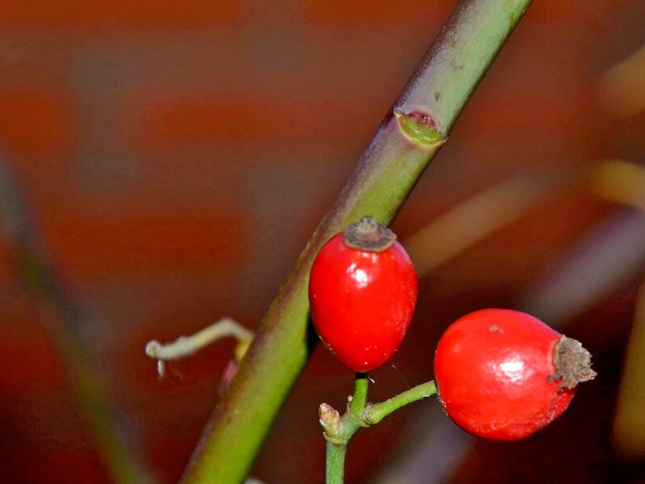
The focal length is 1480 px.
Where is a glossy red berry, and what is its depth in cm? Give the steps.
Location: (506, 373)
Edge pixels: (433, 372), (594, 373)
Span in pixels = √((594 - 433)² + (373 - 372)²) = 161 px
Real span ≈ 1.9 cm
Distance from the camera = focal length × real span / span in pixels = 1480 × 1.9 / 161 = 17.5 cm
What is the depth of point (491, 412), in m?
0.175
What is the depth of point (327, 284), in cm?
16.7
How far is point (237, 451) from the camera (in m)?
0.175
